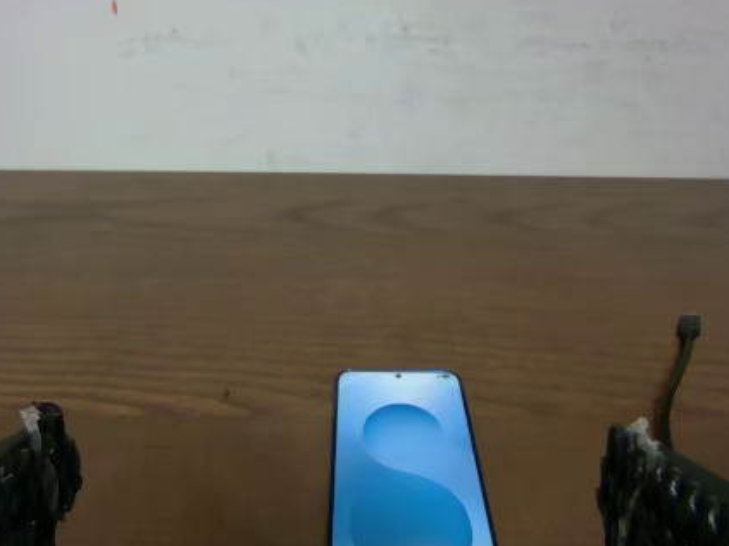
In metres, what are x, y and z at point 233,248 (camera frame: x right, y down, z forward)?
(-0.112, -0.021, 0.472)

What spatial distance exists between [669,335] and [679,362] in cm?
2.9

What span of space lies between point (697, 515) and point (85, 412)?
0.318 m

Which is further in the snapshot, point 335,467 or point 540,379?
point 540,379

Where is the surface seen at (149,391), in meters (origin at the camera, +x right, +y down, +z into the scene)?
(-0.129, 0.071, 0.329)

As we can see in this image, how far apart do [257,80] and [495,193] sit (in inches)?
10.59

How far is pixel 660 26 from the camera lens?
552 mm

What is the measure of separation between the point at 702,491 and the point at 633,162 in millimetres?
623

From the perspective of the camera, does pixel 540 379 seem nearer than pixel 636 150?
Yes

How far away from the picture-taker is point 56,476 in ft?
0.312

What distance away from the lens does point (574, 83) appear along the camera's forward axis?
577 millimetres

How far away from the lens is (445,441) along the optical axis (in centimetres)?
29.7

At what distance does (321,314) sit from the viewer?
1.313 ft

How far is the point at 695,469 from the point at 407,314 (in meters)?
0.324

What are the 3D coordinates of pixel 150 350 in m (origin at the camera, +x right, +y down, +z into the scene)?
(-0.140, 0.051, 0.360)

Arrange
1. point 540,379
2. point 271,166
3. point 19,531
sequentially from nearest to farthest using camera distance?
point 19,531
point 540,379
point 271,166

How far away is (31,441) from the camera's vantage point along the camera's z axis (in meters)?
0.088

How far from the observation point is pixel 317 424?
31.5 centimetres

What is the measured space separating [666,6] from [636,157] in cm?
15.3

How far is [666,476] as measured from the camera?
83 millimetres

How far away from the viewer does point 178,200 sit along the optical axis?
0.545m

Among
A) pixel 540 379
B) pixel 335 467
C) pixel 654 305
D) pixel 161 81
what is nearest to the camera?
pixel 335 467
